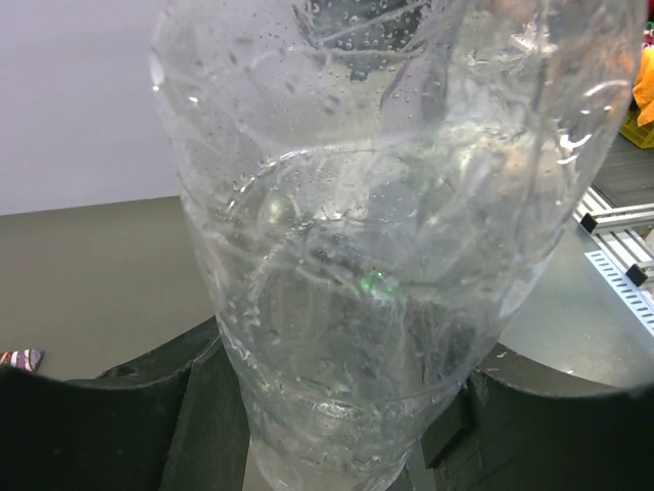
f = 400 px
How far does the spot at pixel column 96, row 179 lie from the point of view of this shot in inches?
29.6 inches.
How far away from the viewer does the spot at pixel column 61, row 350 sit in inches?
About 21.4 inches from the camera.
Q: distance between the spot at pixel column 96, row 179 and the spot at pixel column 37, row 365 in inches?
Around 14.6 inches.
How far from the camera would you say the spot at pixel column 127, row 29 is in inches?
23.1 inches from the camera.
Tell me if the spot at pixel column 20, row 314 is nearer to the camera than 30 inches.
Yes
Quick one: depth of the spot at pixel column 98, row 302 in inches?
It's about 23.5 inches away.
